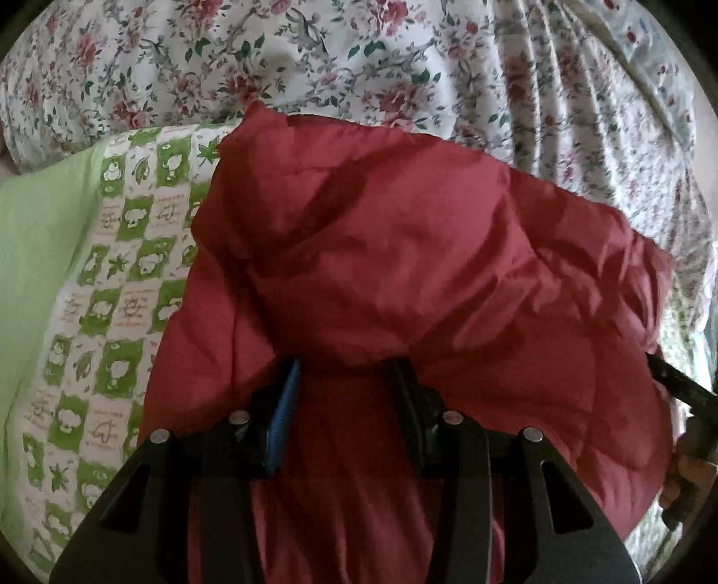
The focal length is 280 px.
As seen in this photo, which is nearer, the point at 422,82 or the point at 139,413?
the point at 139,413

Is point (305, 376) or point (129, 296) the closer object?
point (305, 376)

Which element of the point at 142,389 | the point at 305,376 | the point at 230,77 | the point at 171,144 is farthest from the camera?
the point at 171,144

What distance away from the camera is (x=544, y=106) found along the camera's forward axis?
0.181 metres

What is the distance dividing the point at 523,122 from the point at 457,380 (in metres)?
0.269

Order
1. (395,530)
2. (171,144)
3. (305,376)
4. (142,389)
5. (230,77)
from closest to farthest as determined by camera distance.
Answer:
(395,530)
(305,376)
(142,389)
(230,77)
(171,144)

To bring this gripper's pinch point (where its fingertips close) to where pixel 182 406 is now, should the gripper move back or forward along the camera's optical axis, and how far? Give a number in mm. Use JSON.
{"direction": "back", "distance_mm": 46}

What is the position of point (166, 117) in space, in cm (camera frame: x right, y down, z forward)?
(-17.9, -17.6, 19.1)

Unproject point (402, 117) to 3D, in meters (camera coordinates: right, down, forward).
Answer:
(0.052, -0.162, 0.213)

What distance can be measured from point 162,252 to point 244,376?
164 millimetres

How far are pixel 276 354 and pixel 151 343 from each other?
0.119 meters

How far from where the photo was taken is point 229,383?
3.89 inches

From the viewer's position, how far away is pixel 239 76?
0.165 meters

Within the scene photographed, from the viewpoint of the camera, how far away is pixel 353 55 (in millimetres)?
155

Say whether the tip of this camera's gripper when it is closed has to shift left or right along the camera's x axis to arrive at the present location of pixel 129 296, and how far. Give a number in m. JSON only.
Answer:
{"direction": "left", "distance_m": 0.175}

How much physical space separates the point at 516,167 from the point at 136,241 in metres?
0.403

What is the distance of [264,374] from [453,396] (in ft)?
0.263

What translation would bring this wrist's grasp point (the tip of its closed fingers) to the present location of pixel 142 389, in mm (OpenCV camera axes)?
(-137, 30, 11)

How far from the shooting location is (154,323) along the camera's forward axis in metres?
0.167

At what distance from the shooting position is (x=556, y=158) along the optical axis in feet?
0.743

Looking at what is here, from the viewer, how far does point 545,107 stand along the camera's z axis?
0.182 m

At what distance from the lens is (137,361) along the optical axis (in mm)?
150

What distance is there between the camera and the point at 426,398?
8.5 centimetres

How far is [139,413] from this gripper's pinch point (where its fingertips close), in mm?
144

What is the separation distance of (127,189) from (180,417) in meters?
0.245

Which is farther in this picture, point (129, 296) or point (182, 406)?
point (129, 296)

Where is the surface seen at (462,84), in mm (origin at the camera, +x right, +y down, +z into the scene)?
(104, -187, 179)
